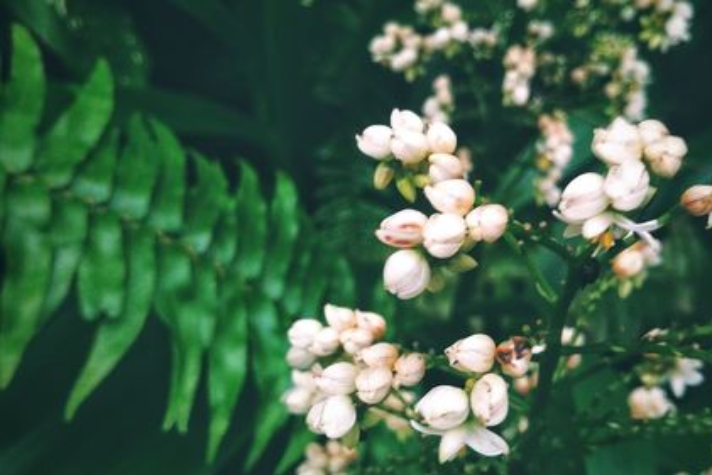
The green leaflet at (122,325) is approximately 0.8 cm in width.
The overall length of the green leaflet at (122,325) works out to 3.9 cm.
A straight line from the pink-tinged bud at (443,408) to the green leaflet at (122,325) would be 9.5 cm long.
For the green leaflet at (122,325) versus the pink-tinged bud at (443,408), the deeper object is the green leaflet.
